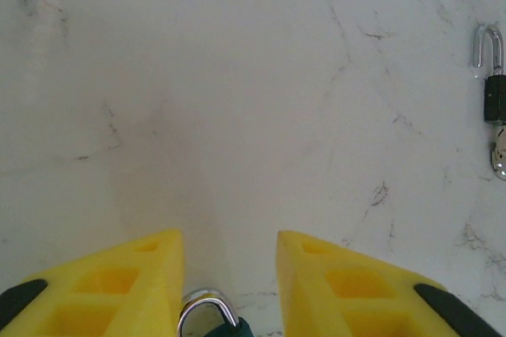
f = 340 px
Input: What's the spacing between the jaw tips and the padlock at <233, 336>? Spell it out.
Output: three centimetres
